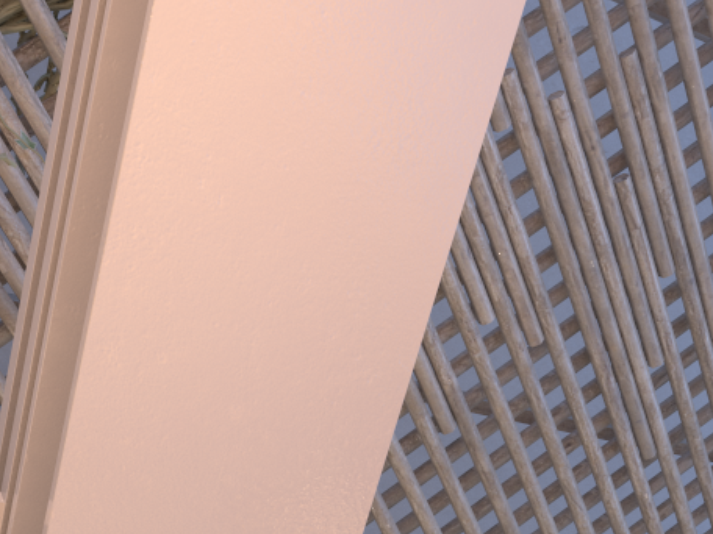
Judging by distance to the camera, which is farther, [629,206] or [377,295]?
[629,206]

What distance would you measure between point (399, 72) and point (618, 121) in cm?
209

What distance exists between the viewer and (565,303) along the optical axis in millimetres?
4114

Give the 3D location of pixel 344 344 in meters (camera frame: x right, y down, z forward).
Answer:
(-0.01, 0.03, 0.60)

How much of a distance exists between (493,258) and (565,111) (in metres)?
0.27

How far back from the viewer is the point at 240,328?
0.58 meters

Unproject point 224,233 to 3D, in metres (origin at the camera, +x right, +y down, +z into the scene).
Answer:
(-0.05, -0.01, 0.57)

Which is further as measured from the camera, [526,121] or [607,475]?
[607,475]

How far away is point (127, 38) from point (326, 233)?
0.40 feet

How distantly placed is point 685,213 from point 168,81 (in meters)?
2.28

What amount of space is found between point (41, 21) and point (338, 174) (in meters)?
1.60

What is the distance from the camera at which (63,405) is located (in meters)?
0.64

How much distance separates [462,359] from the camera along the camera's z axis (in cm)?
263

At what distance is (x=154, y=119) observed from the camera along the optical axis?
0.55 m

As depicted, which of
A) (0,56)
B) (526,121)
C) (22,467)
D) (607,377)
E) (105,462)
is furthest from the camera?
(607,377)

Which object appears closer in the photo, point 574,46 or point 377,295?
point 377,295

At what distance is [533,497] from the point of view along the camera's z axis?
107 inches

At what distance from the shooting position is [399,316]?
0.60 metres

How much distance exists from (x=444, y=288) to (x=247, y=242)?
6.39 ft

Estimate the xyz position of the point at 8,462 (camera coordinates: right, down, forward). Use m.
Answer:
(-0.18, 0.10, 0.66)

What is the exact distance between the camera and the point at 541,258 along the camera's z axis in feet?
8.73

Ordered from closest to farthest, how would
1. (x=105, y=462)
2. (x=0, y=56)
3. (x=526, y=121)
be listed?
(x=105, y=462) → (x=0, y=56) → (x=526, y=121)

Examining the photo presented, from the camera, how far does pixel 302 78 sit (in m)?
0.57
